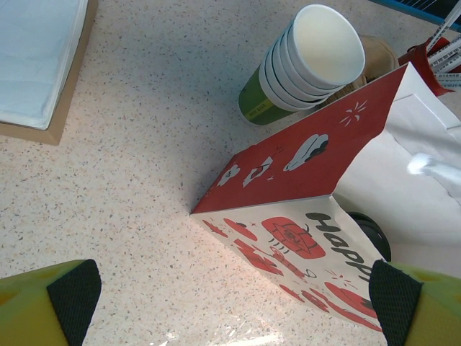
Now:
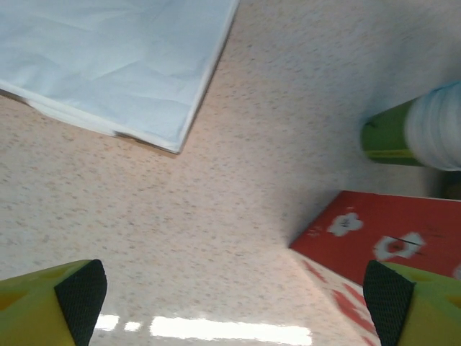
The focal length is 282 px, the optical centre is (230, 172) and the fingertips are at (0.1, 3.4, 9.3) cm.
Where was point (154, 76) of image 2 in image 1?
[8, 59]
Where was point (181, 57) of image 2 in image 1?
[36, 41]
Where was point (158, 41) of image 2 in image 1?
[10, 28]
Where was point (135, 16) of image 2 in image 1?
out of view
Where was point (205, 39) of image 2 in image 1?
[60, 24]
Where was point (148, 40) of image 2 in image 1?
out of view
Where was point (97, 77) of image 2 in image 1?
out of view
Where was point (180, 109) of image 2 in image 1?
[42, 88]
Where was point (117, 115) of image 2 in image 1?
out of view
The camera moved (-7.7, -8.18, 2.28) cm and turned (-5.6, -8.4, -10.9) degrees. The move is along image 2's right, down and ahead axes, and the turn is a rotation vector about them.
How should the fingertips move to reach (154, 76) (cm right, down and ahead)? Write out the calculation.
Match in image 1: (8, 59)
Lens distortion: small
Without the rotation = (8, 59) rotated by (5.6, 8.4, 10.9) degrees = (85, 3)
Parallax in y = 3 - 76 = -73 px
Pixels from centre = 3 - 172 = -169 px
Depth = (focal length × move down - pixels from centre × move ahead) / parallax = (282 × (-8.18) - (-169) × 2.28) / (-73) = (-2306.76 - (-385.32)) / (-73) = -1921.44 / (-73) = 26.3 cm
Right of the camera = (x - centre x) × depth / focal length = (154 - 230) × 26.3 / 282 = -7.1 cm
Down from the camera = (y - centre y) × depth / focal length = (76 - 172) × 26.3 / 282 = -9.0 cm
Offset = (right, down, depth) - fingertips = (-7.1, -9.0, 26.3) - (0.1, 3.4, 9.3) = (-7.2, -12.4, 17.0) cm
Between the fingers? no
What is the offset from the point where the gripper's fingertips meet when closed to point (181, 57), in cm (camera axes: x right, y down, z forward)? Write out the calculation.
Match in image 1: (36, 41)
Lens distortion: small
Without the rotation = (36, 41) rotated by (5.6, 8.4, 10.9) degrees = (112, -12)
Parallax in x = 112 - 181 = -69 px
Pixels from centre = 112 - 230 = -118 px
Depth = (focal length × move right - pixels from centre × move ahead) / parallax = (282 × (-7.7) - (-118) × 2.28) / (-69) = (-2171.4 - (-269.04)) / (-69) = -1902.36 / (-69) = 27.6 cm
Right of the camera = (x - centre x) × depth / focal length = (181 - 230) × 27.6 / 282 = -4.8 cm
Down from the camera = (y - centre y) × depth / focal length = (57 - 172) × 27.6 / 282 = -11.3 cm
Offset = (right, down, depth) - fingertips = (-4.8, -11.3, 27.6) - (0.1, 3.4, 9.3) = (-4.9, -14.7, 18.3) cm
Between the fingers? no
